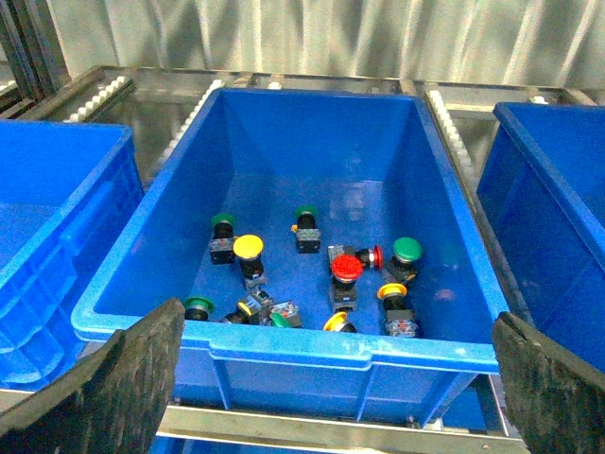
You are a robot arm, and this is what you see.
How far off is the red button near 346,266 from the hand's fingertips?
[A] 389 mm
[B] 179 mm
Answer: [A]
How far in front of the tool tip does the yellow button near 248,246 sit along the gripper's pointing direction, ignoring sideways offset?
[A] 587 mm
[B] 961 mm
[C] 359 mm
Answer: [C]
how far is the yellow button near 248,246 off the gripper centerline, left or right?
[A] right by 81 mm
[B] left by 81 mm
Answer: [B]
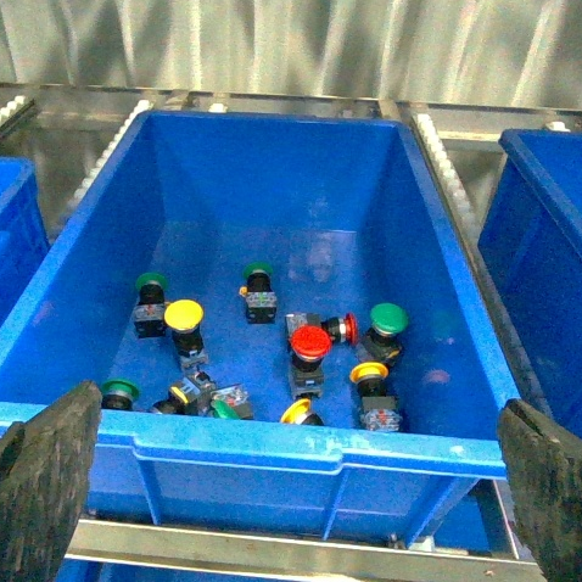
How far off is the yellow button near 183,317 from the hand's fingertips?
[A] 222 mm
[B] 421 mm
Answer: [B]
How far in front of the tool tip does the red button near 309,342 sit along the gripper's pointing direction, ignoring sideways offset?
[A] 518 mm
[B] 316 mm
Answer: [B]
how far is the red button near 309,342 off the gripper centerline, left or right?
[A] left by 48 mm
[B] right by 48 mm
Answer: [B]
